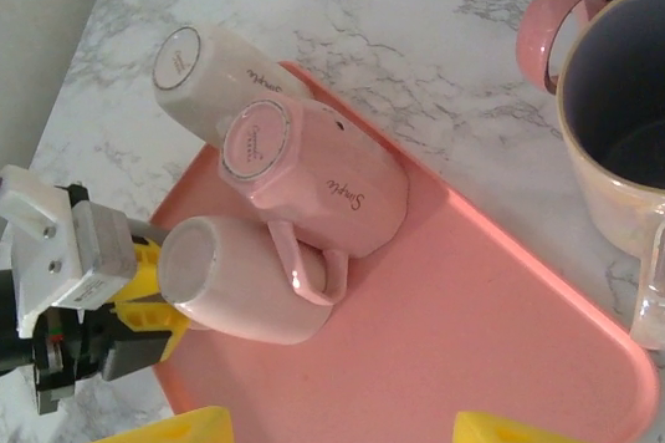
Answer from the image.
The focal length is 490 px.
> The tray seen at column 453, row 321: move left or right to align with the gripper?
left
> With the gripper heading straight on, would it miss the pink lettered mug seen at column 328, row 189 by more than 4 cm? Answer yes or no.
no
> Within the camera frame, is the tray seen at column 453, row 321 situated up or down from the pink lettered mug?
down
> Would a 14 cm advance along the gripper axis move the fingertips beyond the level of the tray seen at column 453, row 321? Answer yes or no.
no
